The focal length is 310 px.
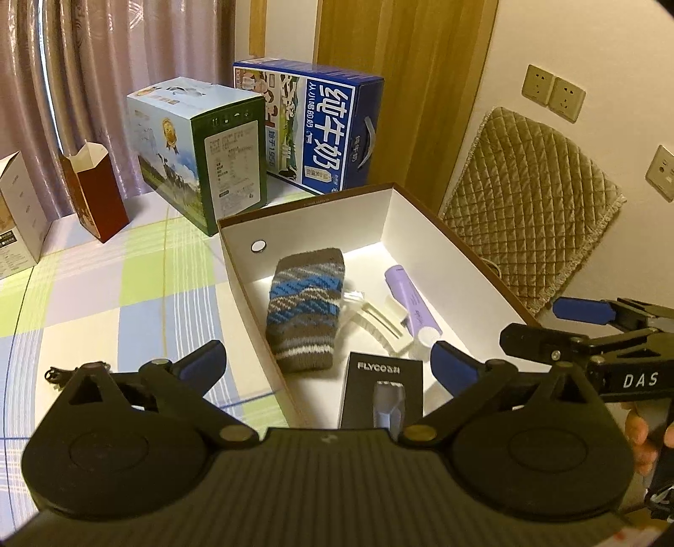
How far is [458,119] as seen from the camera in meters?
0.76

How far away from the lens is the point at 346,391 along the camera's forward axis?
0.28 metres

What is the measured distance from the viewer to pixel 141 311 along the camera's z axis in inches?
14.30

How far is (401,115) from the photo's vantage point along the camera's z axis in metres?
0.68

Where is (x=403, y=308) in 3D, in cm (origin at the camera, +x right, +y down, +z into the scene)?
(8.8, 4.9, 36.2)

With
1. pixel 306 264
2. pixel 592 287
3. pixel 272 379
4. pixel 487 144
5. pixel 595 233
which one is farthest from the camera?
pixel 487 144

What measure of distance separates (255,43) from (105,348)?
2.794 ft

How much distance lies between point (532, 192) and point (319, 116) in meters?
0.53

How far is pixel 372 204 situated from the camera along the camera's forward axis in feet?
1.38

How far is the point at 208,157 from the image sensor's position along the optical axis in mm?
383

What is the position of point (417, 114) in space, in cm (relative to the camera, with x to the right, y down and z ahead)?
(21.9, -38.0, 69.3)

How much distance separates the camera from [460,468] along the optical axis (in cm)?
4.7

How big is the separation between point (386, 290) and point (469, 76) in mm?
661

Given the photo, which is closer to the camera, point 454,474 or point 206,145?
point 454,474

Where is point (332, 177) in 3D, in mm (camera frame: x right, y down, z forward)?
(5, -153, 519)

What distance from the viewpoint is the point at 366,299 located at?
0.38m

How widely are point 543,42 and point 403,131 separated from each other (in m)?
0.46

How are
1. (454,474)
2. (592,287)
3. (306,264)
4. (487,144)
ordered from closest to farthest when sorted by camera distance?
(454,474) → (306,264) → (592,287) → (487,144)

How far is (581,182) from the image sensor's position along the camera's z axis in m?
0.49

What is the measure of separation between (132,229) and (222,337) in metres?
0.28

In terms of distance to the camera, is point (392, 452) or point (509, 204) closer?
point (392, 452)

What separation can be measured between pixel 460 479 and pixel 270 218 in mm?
337
